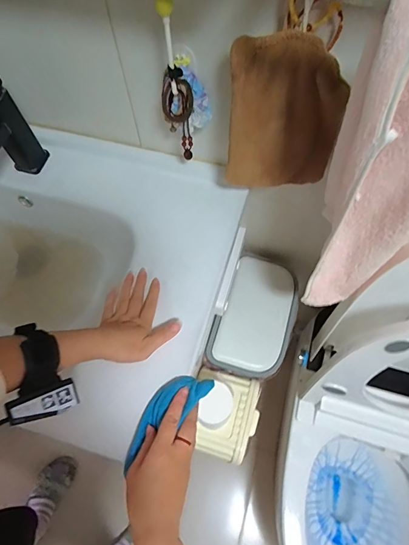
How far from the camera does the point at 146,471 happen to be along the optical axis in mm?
408

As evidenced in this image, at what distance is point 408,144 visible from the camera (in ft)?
1.045

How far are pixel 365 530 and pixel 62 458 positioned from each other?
2.880 ft

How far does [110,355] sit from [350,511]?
859mm

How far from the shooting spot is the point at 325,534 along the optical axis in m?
0.881

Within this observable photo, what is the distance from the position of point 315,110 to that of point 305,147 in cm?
5.5

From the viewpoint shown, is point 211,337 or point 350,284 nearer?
point 350,284

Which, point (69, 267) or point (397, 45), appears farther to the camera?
point (69, 267)

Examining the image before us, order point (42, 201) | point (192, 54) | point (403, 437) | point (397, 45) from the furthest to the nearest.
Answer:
point (403, 437), point (42, 201), point (192, 54), point (397, 45)

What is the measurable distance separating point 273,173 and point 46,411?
429 mm

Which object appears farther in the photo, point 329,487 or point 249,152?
point 329,487

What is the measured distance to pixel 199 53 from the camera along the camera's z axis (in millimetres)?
465

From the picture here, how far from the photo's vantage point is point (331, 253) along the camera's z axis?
477 mm

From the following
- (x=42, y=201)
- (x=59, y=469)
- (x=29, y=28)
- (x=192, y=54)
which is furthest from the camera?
(x=59, y=469)

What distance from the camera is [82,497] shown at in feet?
3.522

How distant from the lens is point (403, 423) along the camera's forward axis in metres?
0.755

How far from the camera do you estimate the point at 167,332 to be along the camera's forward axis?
1.640 feet

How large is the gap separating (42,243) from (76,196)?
0.110m

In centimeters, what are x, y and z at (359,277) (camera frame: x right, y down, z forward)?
(22.5, 0.7, 52.7)

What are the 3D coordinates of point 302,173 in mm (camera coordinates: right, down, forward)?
(145, -146, 535)

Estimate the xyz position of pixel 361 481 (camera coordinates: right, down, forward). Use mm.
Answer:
(407, 541, 938)

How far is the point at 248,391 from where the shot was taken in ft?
2.308

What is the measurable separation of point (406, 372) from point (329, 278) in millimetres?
426
